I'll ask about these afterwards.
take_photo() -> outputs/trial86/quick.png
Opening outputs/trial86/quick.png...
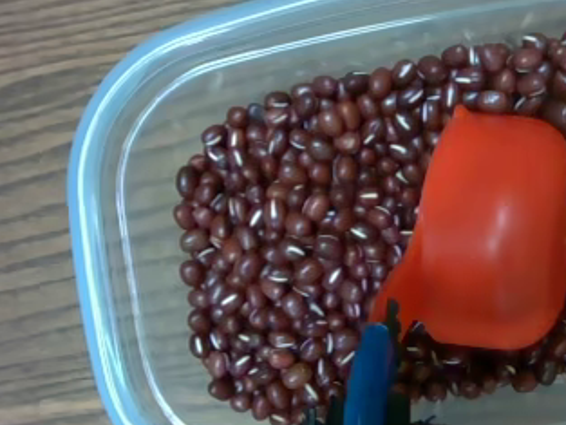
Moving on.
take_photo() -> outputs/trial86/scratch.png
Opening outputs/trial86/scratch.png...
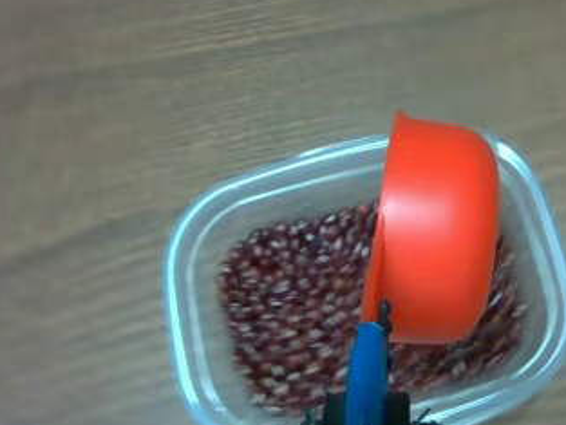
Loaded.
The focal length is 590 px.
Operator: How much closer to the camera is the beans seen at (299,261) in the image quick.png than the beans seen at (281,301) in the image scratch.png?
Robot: 0.118 m
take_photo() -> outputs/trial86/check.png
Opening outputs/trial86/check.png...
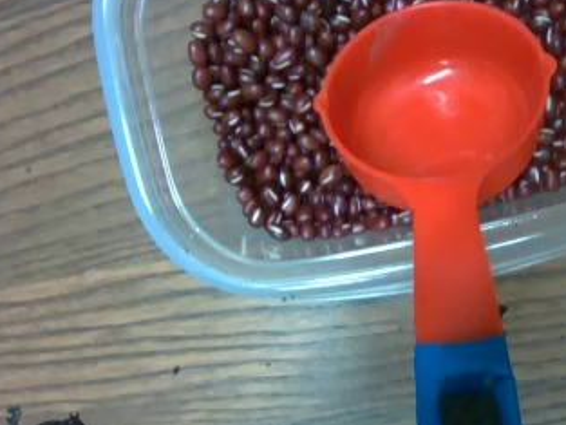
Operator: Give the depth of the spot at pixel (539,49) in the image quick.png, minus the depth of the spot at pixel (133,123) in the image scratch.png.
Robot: -0.218 m
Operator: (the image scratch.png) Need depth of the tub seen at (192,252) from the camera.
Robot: 0.252 m
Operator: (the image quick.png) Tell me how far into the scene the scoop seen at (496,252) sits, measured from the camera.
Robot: 0.125 m
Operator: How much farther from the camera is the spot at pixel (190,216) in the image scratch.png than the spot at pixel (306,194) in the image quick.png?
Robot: 0.092 m
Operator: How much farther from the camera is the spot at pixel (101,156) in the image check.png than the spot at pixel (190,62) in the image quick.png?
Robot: 0.108 m
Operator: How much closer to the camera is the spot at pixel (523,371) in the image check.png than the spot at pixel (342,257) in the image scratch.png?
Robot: 0.069 m
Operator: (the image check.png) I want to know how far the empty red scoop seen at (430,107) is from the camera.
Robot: 0.181 m
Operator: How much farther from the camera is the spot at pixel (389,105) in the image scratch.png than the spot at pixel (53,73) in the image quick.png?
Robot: 0.095 m
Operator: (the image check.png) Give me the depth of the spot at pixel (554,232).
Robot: 0.139 m
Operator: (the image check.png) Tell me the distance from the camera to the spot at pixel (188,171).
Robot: 0.178 m
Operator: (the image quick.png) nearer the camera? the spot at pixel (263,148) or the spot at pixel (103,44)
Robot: the spot at pixel (263,148)
